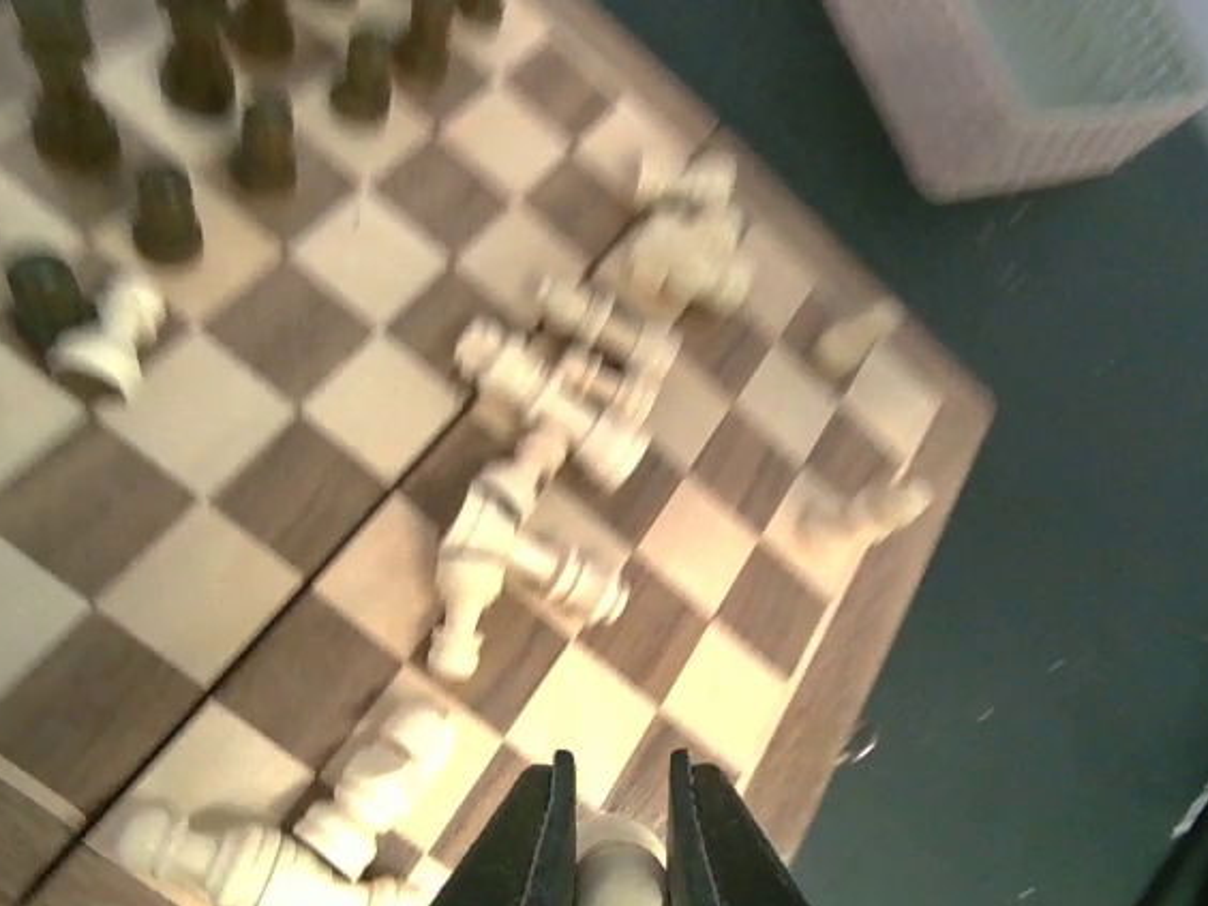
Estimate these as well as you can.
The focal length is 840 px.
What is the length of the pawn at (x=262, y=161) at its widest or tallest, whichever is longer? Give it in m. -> 0.024 meters or so.
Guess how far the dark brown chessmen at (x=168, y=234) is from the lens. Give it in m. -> The depth is 0.187 meters.
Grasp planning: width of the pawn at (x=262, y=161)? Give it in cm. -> The pawn at (x=262, y=161): about 1.2 centimeters.
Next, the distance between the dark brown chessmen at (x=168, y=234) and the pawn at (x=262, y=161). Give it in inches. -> roughly 1.2 inches
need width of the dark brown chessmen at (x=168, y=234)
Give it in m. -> Something like 0.012 meters.
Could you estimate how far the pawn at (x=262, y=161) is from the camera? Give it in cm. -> It's 20.0 centimeters away.
